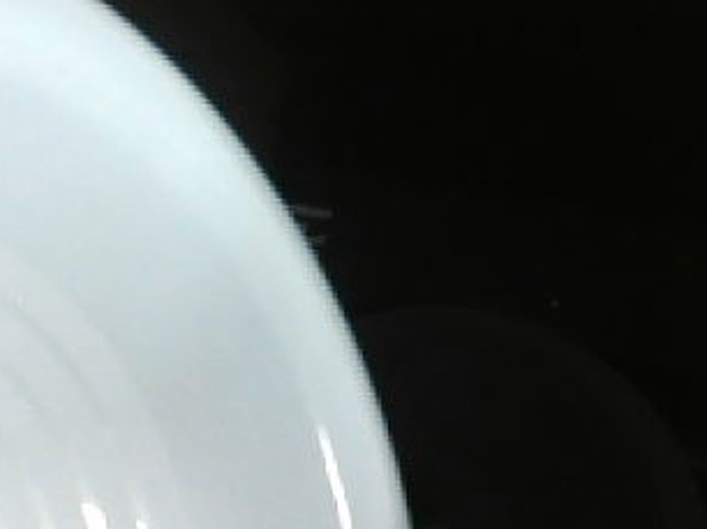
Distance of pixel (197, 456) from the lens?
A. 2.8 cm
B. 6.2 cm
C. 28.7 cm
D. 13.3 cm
D
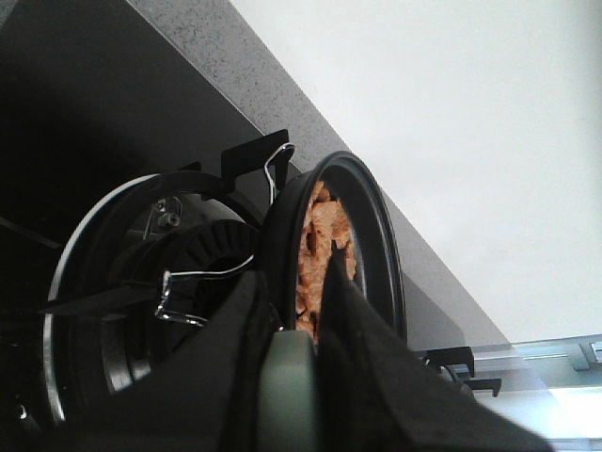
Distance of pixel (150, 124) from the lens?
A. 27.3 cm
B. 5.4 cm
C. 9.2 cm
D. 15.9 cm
A
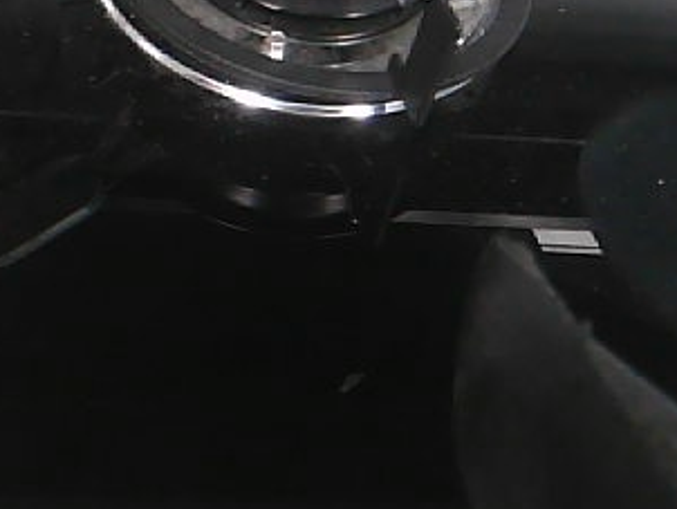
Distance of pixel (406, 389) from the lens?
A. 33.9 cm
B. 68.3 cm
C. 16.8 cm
A
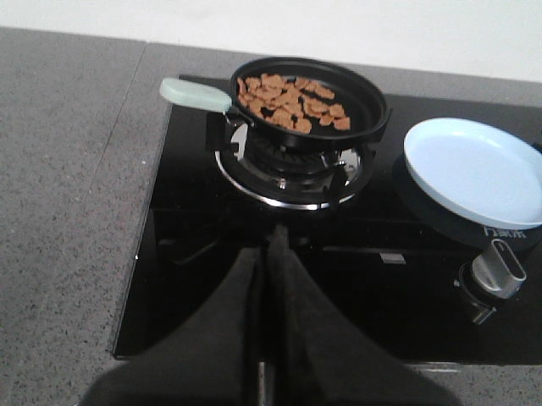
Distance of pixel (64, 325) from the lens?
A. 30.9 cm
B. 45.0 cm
A
